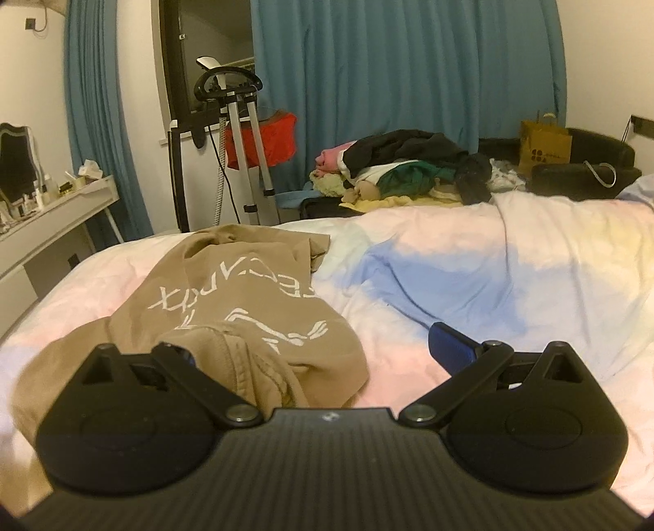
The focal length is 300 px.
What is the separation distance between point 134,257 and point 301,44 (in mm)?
1229

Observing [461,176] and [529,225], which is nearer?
[529,225]

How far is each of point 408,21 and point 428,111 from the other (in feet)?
1.604

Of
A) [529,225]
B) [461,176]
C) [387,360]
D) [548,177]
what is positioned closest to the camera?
[387,360]

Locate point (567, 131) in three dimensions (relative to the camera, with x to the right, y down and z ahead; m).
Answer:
(1.127, -0.598, 1.041)

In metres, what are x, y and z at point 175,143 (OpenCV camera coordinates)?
(-0.616, -0.442, 1.026)

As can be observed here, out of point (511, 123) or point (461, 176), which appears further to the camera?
point (511, 123)

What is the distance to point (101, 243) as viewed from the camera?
5.423 ft

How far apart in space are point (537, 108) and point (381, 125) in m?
0.890

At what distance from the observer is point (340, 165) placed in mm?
1214

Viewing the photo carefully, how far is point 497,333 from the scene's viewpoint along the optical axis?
0.284 m

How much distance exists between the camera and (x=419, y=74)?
1237mm

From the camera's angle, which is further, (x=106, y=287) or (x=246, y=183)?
(x=246, y=183)

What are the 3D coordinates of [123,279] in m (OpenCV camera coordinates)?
(-0.397, 0.044, 0.479)

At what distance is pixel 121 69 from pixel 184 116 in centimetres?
60.8

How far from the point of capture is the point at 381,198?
1.101 metres

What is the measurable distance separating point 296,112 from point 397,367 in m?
1.372

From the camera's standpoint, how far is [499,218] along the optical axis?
0.477 m

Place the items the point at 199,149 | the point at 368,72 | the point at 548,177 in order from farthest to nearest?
1. the point at 199,149
2. the point at 368,72
3. the point at 548,177

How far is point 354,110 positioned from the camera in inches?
53.57

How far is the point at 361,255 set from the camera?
446mm

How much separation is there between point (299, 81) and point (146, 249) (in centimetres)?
110.8

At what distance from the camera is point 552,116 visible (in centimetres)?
120.2
